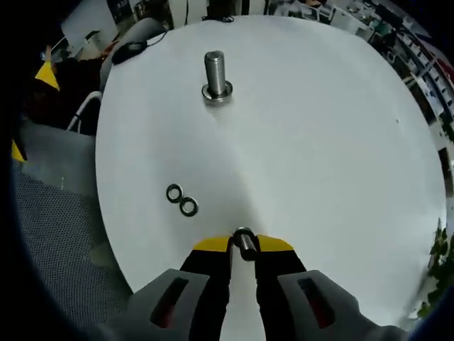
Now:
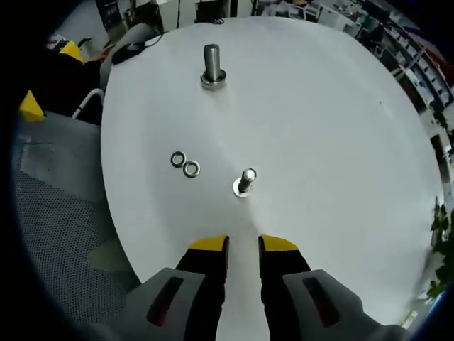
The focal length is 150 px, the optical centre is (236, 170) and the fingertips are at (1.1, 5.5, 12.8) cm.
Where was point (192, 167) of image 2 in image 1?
[190, 204]
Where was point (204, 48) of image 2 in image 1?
[205, 57]
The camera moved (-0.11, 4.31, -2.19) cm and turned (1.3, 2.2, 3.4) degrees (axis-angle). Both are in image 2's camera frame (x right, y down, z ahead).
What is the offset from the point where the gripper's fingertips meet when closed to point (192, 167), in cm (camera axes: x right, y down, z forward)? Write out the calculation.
Match in image 1: (190, 204)
Lens distortion: small
Without the rotation = (190, 204) rotated by (-1.3, -2.2, -3.4) degrees = (186, 211)
Shift in y = 211 - 167 = 44 px
Pixels from centre = 211 - 170 = 41 px
Depth = (focal length * move down - pixels from centre * move ahead) / shift = (150 * 4.31 - 41 * (-2.19)) / 44 = (646.5 - (-89.79)) / 44 = 736.29 / 44 = 16.7 cm
Right of the camera = (x - centre x) * depth / focal length = (192 - 236) * 16.7 / 150 = -4.9 cm
Down from the camera = (y - centre y) * depth / focal length = (167 - 170) * 16.7 / 150 = -0.3 cm
Offset = (right, down, depth) - fingertips = (-4.9, -0.3, 16.7) - (1.1, 5.5, 12.8) = (-6.0, -5.8, 3.9) cm
Between the fingers? no
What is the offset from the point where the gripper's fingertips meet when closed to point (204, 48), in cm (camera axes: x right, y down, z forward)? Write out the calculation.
Match in image 1: (205, 57)
Lens distortion: too large to triangulate
Depth by eye ≈ 13.3 cm
Right of the camera ≈ -3.9 cm
Down from the camera ≈ -14.5 cm
Offset = (right, down, depth) - fingertips = (-3.9, -14.5, 13.3) - (1.1, 5.5, 12.8) = (-5.0, -20.0, 0.5) cm
Between the fingers? no
